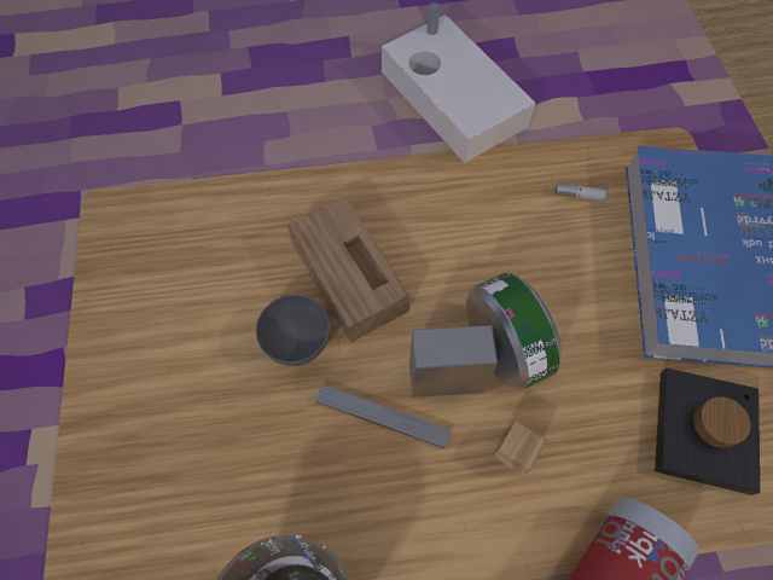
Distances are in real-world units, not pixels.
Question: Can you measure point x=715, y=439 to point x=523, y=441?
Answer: 140 mm.

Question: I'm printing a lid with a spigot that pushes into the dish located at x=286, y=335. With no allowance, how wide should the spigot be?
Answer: 56 mm.

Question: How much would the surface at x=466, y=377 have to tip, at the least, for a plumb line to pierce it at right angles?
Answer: 90°.

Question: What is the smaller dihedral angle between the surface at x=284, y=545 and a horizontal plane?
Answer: 78°.

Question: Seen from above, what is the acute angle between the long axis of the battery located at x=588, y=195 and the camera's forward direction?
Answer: 80°.

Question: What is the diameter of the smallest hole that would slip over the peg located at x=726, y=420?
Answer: 35 mm.

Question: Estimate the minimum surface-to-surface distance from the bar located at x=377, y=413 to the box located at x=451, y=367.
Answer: 15 mm.

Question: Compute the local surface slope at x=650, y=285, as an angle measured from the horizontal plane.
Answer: 89°.

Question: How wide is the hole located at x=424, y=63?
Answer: 32 mm.

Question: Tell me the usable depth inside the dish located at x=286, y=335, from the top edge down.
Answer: 19 mm.

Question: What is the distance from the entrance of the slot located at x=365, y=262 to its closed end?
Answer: 11 mm.

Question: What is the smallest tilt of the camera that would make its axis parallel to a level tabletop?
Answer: 64°.

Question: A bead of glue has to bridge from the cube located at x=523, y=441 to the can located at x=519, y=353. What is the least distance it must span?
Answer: 22 mm.

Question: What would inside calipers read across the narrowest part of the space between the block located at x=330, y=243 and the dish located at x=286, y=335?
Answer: 8 mm.

